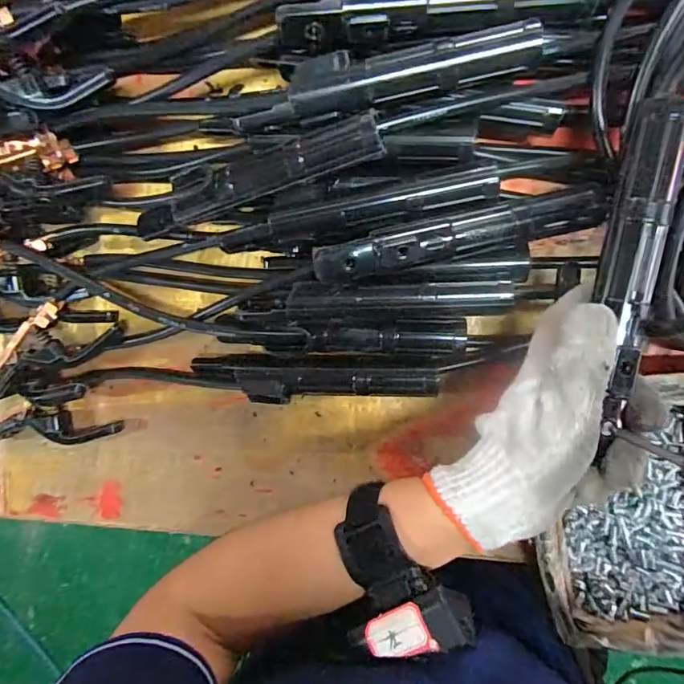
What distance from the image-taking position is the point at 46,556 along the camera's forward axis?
119.9 cm

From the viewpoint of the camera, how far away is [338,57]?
305mm

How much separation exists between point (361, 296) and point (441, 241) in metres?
0.06

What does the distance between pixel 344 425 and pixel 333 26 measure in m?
0.28

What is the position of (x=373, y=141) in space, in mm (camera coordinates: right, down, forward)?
(20, -123, 300)

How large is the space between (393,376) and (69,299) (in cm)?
26.4

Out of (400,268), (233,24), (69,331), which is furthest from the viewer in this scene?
(69,331)

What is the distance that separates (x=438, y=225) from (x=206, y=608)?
0.28 metres

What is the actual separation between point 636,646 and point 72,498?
1.434 feet

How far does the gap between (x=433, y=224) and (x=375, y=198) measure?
0.04 m

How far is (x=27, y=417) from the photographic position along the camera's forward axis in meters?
0.40

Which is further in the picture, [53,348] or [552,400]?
[53,348]

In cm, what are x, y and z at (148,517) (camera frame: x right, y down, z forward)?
(-16.4, 14.9, 41.4)

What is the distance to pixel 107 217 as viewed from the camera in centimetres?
41.5

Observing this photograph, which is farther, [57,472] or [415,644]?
[57,472]

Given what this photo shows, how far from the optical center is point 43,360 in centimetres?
39.3

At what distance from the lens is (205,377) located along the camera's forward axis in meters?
0.39

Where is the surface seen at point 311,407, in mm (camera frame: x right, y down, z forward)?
(-25, 53, 393)

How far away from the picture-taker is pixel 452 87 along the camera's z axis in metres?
0.30

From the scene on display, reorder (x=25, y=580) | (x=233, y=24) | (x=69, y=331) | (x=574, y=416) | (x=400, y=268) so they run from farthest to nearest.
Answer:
(x=25, y=580) → (x=69, y=331) → (x=233, y=24) → (x=400, y=268) → (x=574, y=416)

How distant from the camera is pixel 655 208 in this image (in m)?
0.25

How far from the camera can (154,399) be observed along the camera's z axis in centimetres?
40.6

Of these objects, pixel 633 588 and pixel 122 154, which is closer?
pixel 633 588
